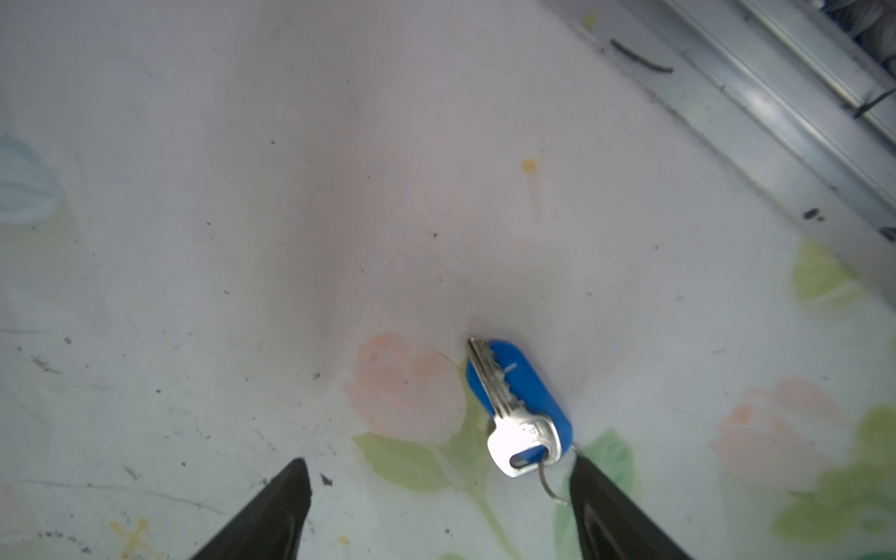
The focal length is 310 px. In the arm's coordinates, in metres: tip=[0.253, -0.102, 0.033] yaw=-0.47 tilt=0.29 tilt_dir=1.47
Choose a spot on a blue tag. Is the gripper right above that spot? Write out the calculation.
Blue tag: pixel (524, 381)
Spot straight below the gripper: (442, 425)
Gap right in the image ≈ 0.029 m
Gap up in the image ≈ 0.019 m
Image right, in the arm's axes = (cos(yaw), sin(yaw)) = (cos(-0.47), sin(-0.47)) = (0.892, -0.453)
Image up, in the arm's axes = (-sin(yaw), cos(yaw)) = (0.453, 0.892)
Move = gap right × image right + gap up × image up = 0.029 × (0.892, -0.453) + 0.019 × (0.453, 0.892) = (0.034, 0.004) m
Target = tip + move = (0.253, -0.102) + (0.034, 0.004) = (0.287, -0.098) m
Distance to move = √(0.034² + 0.004²) = 0.034 m
Lined up (within 0.02 m)? 0.034 ≥ 0.02, so no
